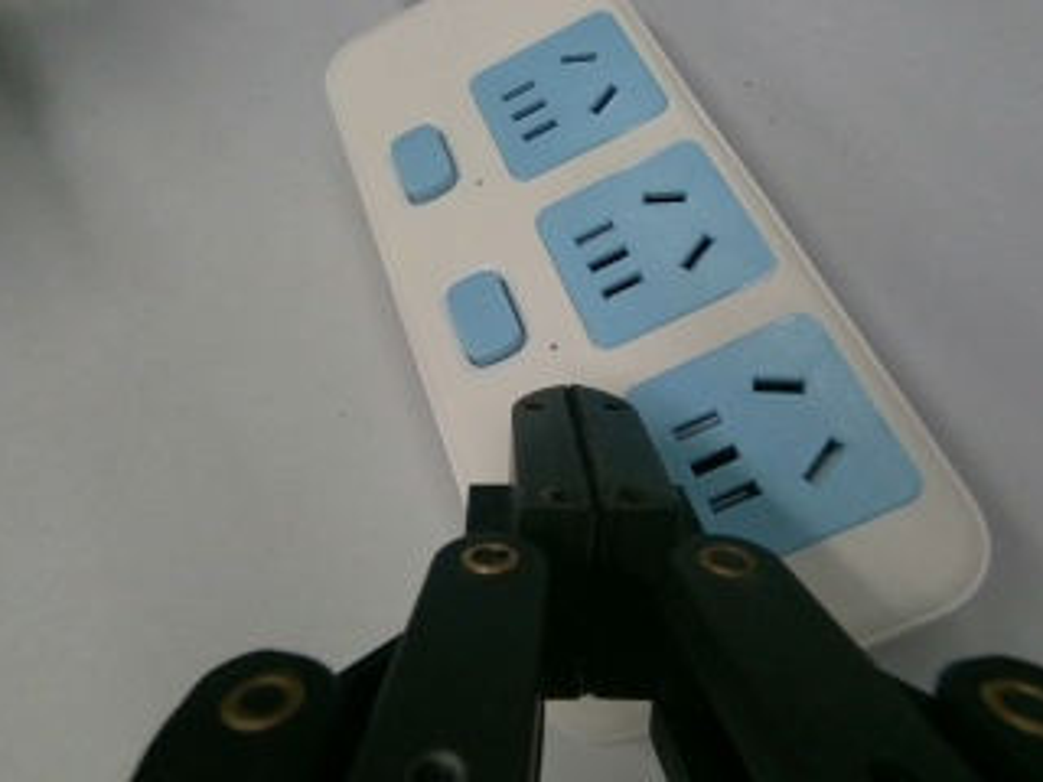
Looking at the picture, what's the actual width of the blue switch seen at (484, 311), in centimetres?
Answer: around 1.1 centimetres
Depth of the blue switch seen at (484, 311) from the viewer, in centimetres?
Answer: around 13.2 centimetres
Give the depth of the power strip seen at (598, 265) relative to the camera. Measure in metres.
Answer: around 0.131 metres
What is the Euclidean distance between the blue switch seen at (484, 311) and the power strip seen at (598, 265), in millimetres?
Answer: around 23 millimetres
